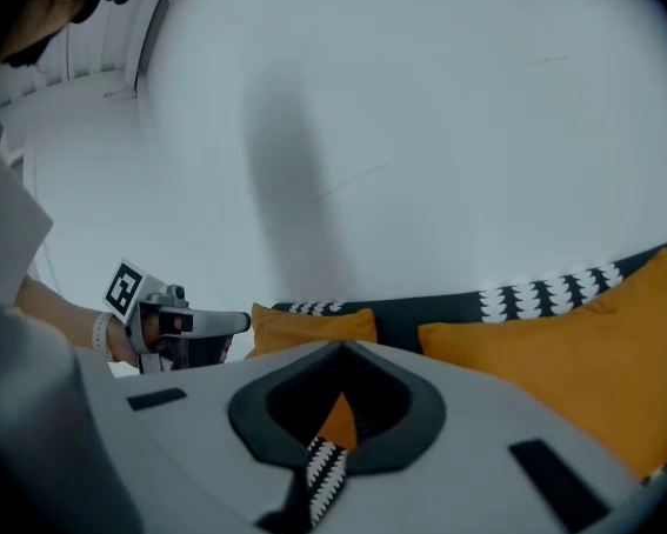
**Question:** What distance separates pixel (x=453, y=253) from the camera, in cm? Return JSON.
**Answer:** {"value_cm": 30.4}

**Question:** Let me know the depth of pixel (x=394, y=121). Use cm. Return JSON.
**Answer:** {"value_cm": 24.0}

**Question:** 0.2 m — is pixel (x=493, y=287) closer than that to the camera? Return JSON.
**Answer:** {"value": false}

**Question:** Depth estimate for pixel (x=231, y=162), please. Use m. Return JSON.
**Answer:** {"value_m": 0.501}

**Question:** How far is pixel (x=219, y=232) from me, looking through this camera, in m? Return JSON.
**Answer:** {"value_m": 0.781}

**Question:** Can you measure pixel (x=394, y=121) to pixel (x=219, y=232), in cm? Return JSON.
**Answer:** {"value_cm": 85.8}

